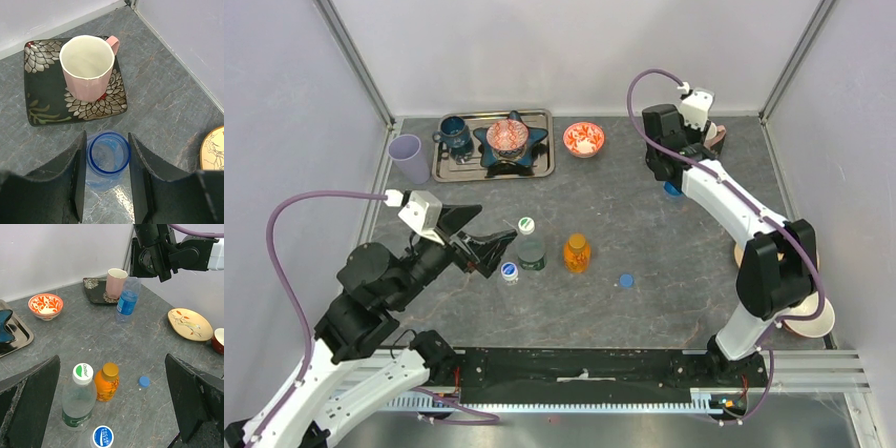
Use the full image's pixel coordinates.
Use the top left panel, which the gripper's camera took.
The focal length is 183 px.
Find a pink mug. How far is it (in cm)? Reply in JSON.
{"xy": [87, 67], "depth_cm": 32.5}
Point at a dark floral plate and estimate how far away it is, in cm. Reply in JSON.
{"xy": [42, 107], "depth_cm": 35.2}
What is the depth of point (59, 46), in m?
0.401
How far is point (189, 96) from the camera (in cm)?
41.9
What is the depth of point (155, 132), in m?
0.380
